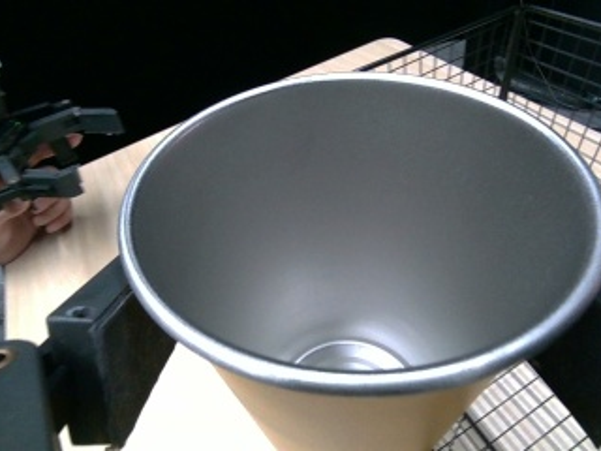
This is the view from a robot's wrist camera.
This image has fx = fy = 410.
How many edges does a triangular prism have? Nine edges
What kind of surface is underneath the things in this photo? They are on a light wood-look tabletop.
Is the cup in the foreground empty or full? Empty
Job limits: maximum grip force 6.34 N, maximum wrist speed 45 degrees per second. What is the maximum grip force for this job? 6.34 N
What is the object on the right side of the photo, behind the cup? It is a black wire basket.
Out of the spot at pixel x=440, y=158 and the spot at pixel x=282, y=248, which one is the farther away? spot at pixel x=282, y=248
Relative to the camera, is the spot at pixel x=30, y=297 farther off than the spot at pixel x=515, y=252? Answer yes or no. yes
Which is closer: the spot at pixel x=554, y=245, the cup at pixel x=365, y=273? spot at pixel x=554, y=245
